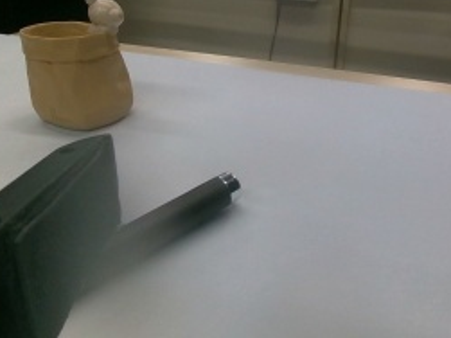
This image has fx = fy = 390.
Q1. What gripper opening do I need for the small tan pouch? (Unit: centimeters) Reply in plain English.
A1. Best guess: 7.4cm.

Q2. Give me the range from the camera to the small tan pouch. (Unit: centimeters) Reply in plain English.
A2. 31.1cm or so.

